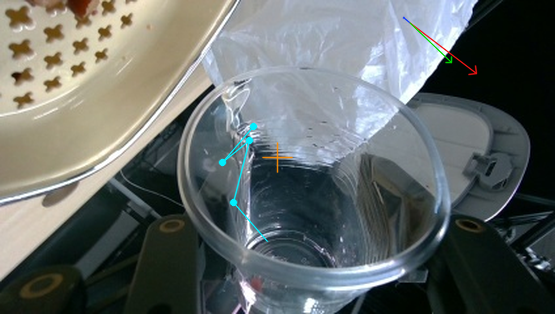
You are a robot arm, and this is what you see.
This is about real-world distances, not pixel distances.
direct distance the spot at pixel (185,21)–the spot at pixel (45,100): 5.2 inches
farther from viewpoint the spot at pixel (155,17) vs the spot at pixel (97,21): the spot at pixel (155,17)
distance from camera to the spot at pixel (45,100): 8.2 inches
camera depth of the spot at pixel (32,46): 7.0 inches
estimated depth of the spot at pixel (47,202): 10.7 inches
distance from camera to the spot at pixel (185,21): 10.3 inches
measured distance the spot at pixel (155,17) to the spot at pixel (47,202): 8.0 inches
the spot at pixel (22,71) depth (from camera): 7.2 inches
